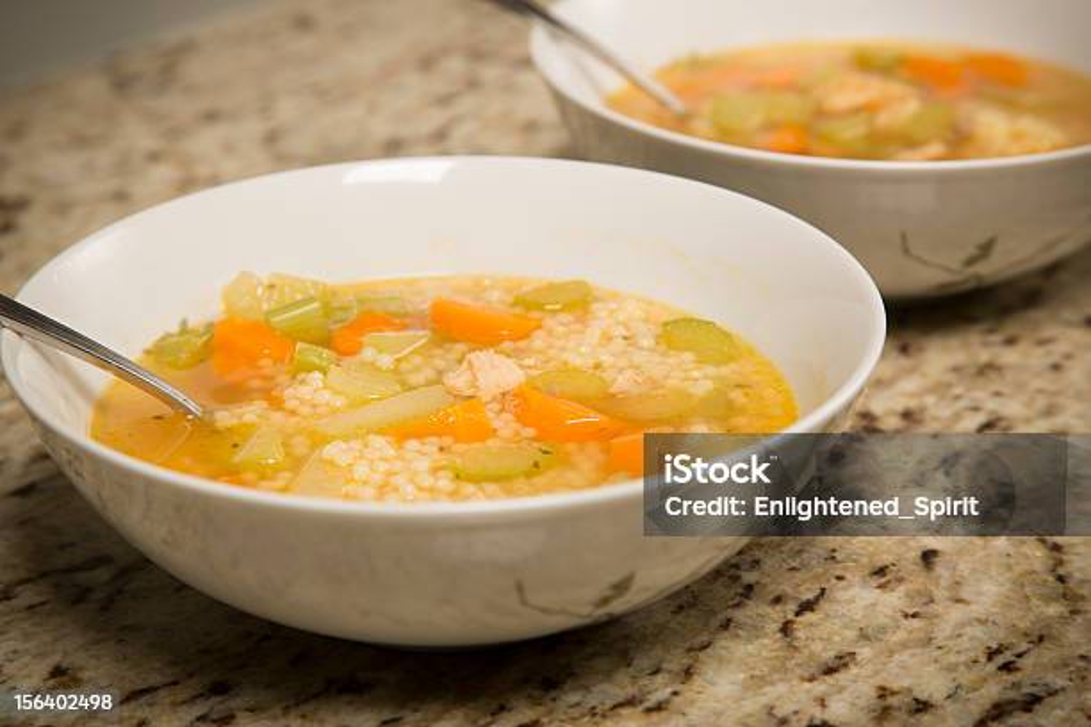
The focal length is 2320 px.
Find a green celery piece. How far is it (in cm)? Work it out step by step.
Location: (701, 339)
Opposite edges: (662, 330), (738, 351)
Apparent span = √((738 − 662)² + (351 − 330)²) = 79 px
Physical span ≈ 1.7 cm
Depth = focal length × physical span / apparent span = 2320 × 1.7 / 79 = 49.9 cm
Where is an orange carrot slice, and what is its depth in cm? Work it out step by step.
Location: (562, 417)
Opposite edges: (512, 401), (619, 433)
Apparent span = √((619 − 512)² + (433 − 401)²) = 112 px
Physical span ≈ 2.3 cm
Depth = focal length × physical span / apparent span = 2320 × 2.3 / 112 = 47.6 cm
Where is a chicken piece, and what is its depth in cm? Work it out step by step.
Location: (861, 93)
Opposite edges: (815, 95), (917, 91)
Apparent span = √((917 − 815)² + (95 − 91)²) = 102 px
Physical span ≈ 2.8 cm
Depth = focal length × physical span / apparent span = 2320 × 2.8 / 102 = 63.7 cm
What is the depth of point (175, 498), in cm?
40.5
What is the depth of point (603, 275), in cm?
54.0
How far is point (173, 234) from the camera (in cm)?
52.2
